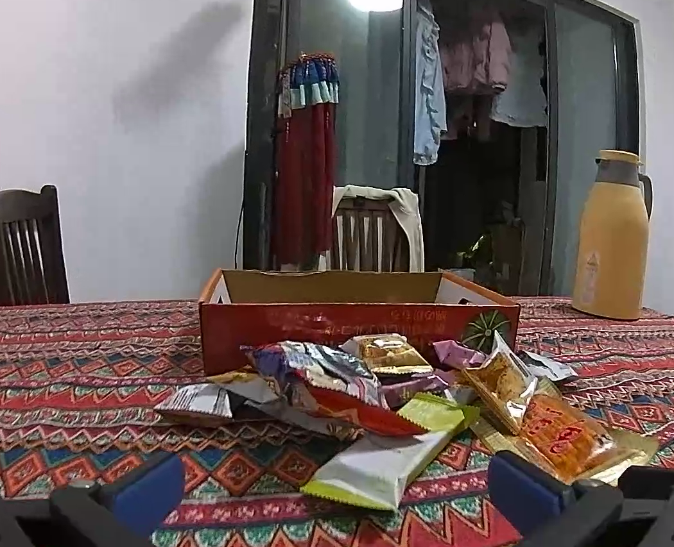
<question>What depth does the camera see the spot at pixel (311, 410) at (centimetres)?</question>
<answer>Around 27.3 centimetres.</answer>
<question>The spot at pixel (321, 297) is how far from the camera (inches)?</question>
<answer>I'd estimate 26.3 inches.</answer>
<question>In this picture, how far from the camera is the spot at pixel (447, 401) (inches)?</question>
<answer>Looks like 13.7 inches.</answer>
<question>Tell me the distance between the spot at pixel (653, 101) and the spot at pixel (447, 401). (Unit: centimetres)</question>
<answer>approx 308.9 centimetres</answer>
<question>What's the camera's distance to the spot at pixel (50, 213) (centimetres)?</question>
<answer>The depth is 111.0 centimetres.</answer>
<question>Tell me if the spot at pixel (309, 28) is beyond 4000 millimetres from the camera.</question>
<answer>No</answer>
